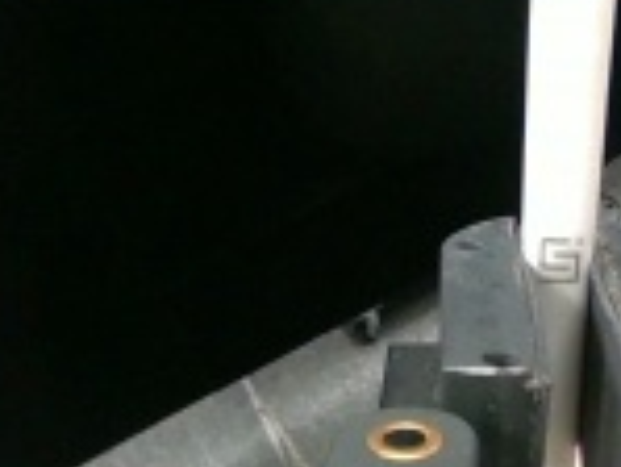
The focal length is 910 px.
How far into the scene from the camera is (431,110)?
61.73 inches

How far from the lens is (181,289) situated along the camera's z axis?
1.554 meters

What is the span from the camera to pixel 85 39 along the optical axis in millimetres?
1337

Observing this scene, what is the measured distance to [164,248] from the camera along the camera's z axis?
4.964ft

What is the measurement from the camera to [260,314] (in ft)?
5.341

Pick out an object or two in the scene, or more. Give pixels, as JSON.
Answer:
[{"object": "stick", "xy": [568, 68]}]

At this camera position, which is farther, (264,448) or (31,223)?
(264,448)

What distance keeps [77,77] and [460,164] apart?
2.188 feet

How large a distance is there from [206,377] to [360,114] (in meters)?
0.536

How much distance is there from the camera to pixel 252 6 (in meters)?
1.391

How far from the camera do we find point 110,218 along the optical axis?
1.460 meters

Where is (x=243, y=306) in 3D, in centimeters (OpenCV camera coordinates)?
(-10.7, 12.6, 161.2)

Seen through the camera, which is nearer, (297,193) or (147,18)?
(147,18)

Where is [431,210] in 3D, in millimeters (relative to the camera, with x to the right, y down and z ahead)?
(227, -42, 1657)

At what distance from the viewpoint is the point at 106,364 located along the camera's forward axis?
1.568 meters

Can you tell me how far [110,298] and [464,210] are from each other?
0.641 m

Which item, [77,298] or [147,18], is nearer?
[147,18]

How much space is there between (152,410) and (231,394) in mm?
220
